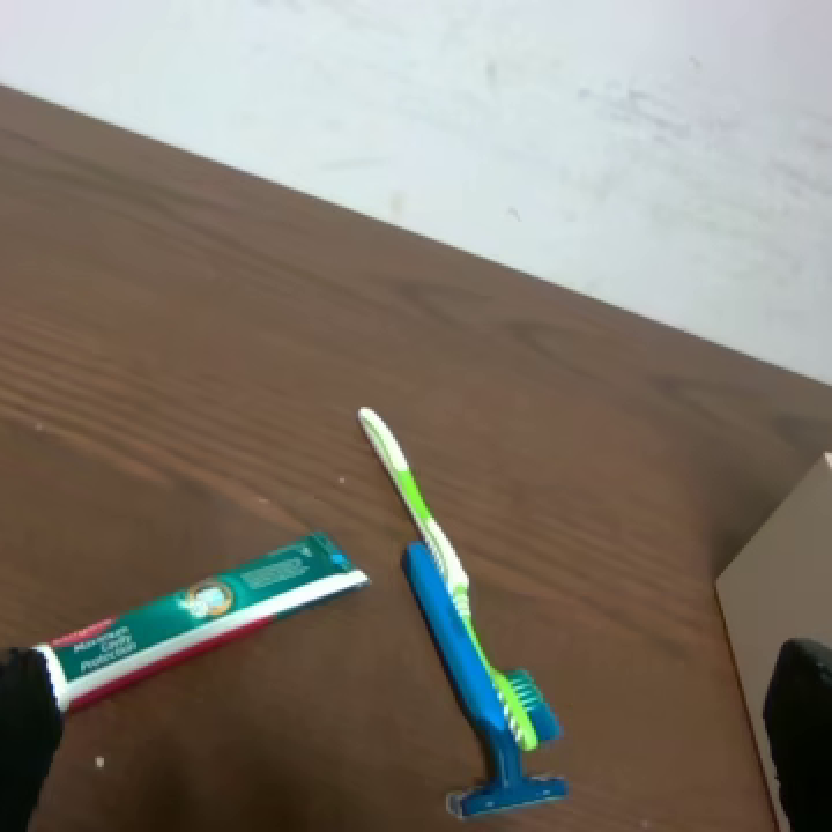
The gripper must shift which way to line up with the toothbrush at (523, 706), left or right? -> right
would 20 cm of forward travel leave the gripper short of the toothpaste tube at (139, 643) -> no
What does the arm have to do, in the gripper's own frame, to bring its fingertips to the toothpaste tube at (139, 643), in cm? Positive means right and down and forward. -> [-8.1, 9.7, 11.1]
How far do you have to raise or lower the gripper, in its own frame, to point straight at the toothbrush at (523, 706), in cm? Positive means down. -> 14.3
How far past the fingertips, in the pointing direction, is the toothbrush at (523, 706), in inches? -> 5.1
